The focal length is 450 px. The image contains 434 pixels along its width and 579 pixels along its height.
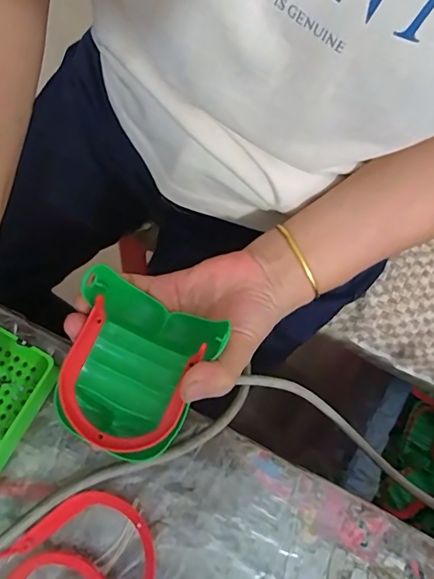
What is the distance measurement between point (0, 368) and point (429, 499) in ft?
1.042

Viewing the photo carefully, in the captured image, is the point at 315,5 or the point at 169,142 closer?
the point at 315,5

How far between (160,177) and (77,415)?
0.694ft

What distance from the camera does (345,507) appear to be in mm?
292

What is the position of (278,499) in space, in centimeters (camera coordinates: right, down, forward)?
(3.8, 13.2, 28.9)

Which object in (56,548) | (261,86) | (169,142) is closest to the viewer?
(261,86)

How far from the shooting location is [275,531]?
0.284 metres

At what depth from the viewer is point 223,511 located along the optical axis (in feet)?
0.935

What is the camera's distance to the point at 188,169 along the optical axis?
0.344 meters

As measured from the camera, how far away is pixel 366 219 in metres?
0.314

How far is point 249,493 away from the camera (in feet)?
0.950

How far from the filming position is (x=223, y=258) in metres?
0.316

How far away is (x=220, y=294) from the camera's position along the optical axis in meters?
0.314

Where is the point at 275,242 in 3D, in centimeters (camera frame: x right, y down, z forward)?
(4.1, -3.4, 32.5)

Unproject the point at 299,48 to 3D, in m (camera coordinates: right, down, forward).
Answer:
(0.038, -0.114, 0.215)

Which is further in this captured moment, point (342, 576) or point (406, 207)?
point (406, 207)

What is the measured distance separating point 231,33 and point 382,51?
7.3 centimetres

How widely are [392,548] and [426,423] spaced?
0.536 meters

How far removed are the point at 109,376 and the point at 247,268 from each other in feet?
0.383

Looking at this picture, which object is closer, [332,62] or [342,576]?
[332,62]

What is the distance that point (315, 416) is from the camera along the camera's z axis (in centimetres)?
72.7

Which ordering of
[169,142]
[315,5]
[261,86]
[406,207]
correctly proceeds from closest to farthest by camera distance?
[315,5] → [261,86] → [406,207] → [169,142]

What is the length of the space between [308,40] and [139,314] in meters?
0.184
